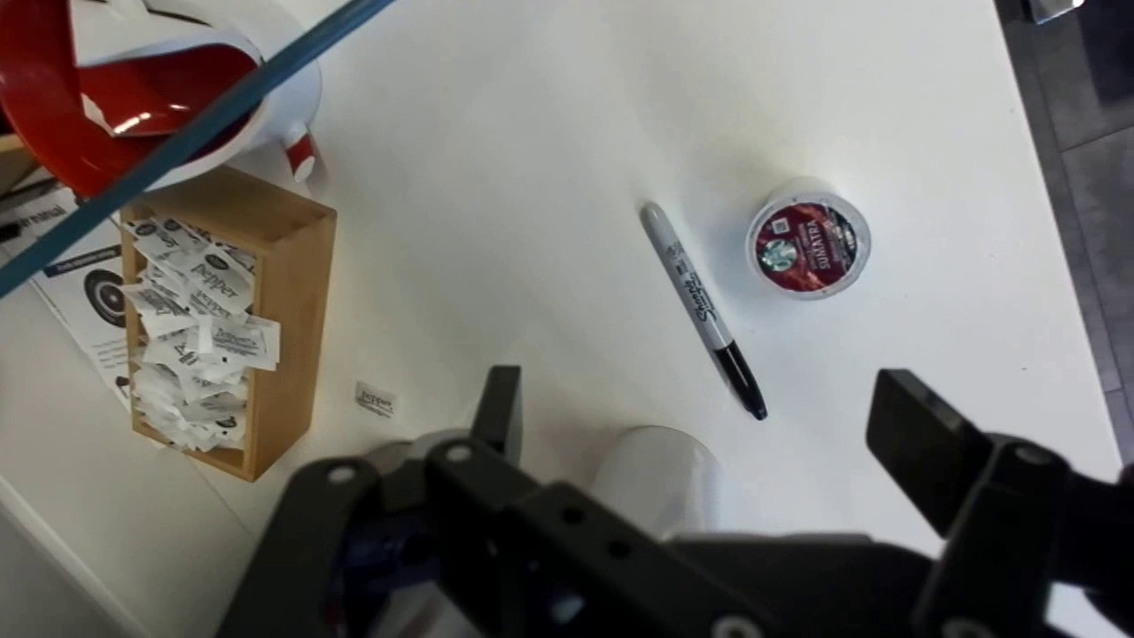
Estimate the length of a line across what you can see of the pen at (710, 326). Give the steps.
True size: about 13.5 cm
Opposite edges: (645, 205), (761, 419)
Size in pixels = sqrt((761 - 645)^2 + (419 - 205)^2) = 243 px
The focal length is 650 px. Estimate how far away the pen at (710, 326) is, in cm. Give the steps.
Depth = focal length * true size / size in pixels = 650 * 13.5 / 243 = 36.1 cm
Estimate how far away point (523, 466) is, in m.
0.433
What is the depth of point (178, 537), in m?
0.554
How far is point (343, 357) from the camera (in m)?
0.436
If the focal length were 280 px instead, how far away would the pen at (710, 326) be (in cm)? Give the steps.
Depth = focal length * true size / size in pixels = 280 * 13.5 / 243 = 15.6 cm
